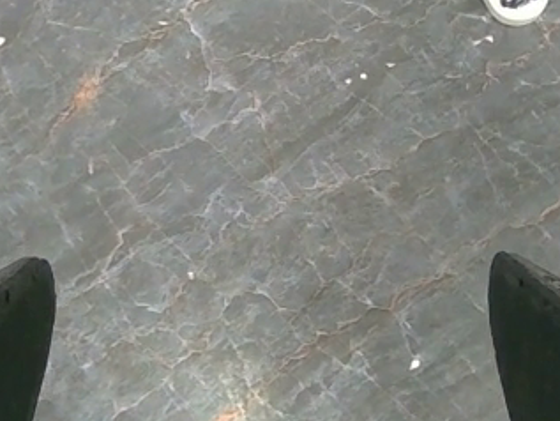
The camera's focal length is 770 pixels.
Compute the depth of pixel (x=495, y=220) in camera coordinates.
About 34 centimetres.
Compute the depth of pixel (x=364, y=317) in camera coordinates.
About 34 centimetres.
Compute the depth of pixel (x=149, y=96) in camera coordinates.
About 37 centimetres.
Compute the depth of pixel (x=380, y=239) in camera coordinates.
About 34 centimetres.
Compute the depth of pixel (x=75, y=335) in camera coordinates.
About 35 centimetres.
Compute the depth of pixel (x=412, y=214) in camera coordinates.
About 34 centimetres.
